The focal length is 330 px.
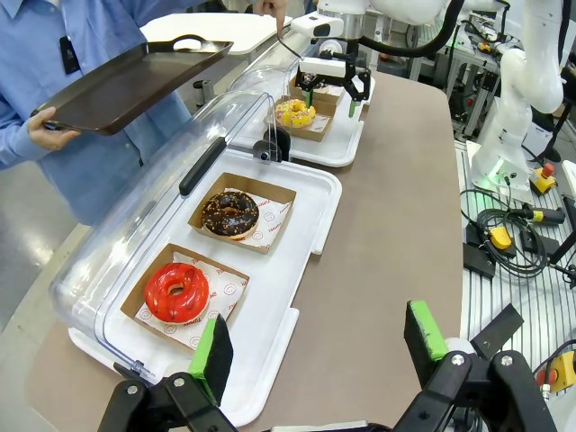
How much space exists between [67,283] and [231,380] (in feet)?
0.76

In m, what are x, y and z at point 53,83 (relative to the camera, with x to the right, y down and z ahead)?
(-0.416, -0.244, 0.437)

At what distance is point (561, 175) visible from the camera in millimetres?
2069

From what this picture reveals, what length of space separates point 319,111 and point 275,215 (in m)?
0.36

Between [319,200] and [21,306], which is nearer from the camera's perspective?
[319,200]

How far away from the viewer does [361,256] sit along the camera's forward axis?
51.5cm

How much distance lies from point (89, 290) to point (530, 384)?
1.073 ft

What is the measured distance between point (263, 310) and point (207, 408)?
371 mm

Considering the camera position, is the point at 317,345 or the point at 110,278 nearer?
the point at 110,278

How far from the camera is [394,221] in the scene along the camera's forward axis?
0.56 meters

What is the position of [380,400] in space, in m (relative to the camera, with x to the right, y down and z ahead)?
(0.121, 0.235, 0.368)

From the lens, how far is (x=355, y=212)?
57.4 cm

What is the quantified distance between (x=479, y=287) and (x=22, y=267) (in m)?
1.95

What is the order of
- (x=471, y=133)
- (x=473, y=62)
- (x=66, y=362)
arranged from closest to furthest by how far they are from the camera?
1. (x=66, y=362)
2. (x=473, y=62)
3. (x=471, y=133)

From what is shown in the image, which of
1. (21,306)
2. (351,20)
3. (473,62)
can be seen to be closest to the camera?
(351,20)

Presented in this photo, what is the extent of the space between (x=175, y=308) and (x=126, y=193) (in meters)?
0.16

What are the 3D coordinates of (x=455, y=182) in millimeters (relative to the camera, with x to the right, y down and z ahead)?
(368, -83, 644)

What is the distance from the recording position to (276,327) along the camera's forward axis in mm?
427

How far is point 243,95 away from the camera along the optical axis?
47.3cm

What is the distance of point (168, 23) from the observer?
1392mm

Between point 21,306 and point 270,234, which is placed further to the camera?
point 21,306

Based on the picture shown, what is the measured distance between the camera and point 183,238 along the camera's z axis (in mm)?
518

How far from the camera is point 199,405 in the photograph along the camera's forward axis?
0.08m
